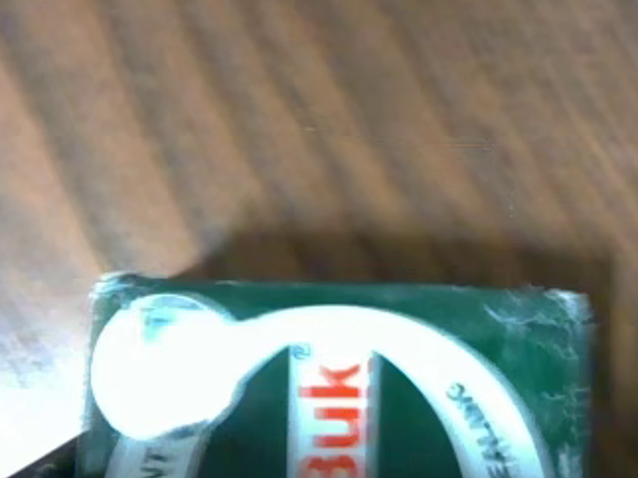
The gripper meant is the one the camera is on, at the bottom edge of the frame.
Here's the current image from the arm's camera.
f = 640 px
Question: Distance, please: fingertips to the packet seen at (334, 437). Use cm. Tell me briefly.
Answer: 2.1 cm.

